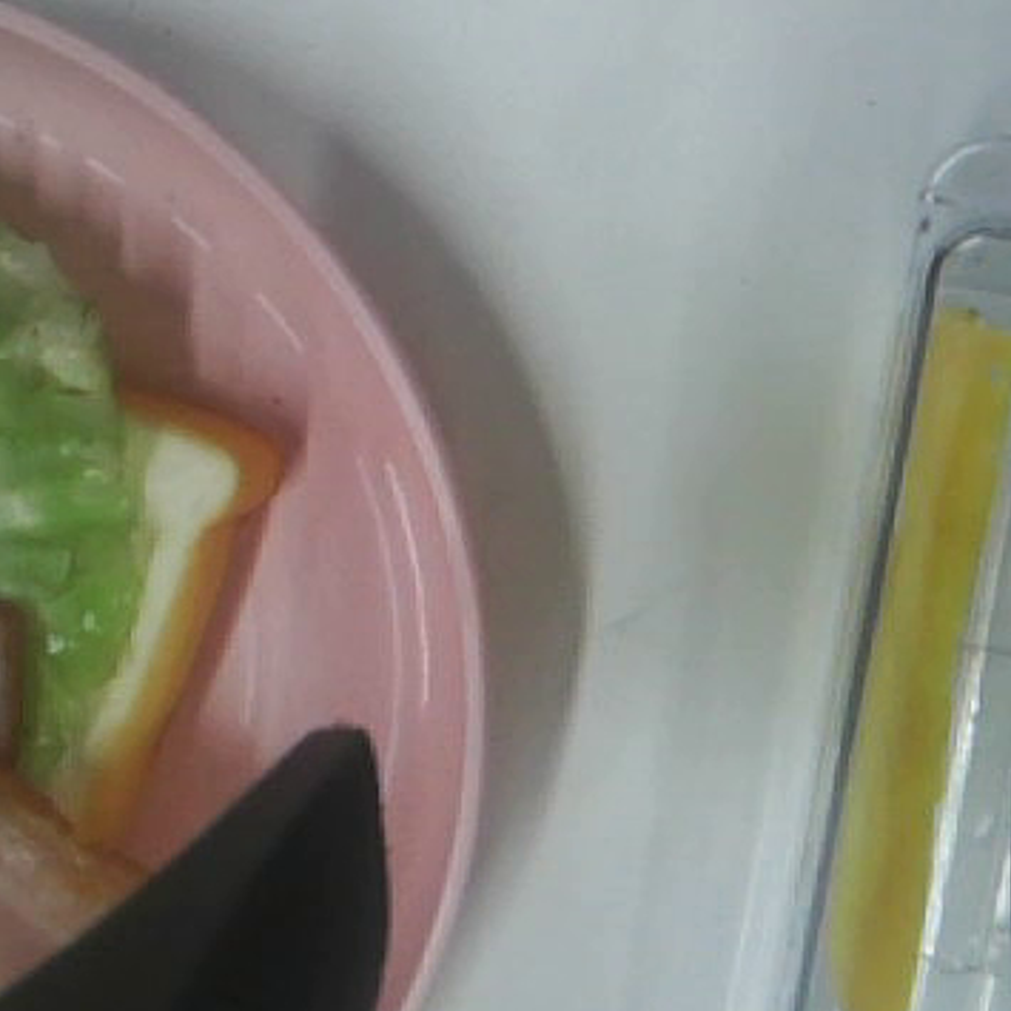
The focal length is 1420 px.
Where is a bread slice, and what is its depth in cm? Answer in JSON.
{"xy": [206, 465], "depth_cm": 21.4}
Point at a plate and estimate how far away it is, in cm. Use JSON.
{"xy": [232, 311], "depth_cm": 22.7}
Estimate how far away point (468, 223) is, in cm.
23.3
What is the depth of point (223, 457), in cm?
21.5
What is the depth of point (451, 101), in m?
0.23
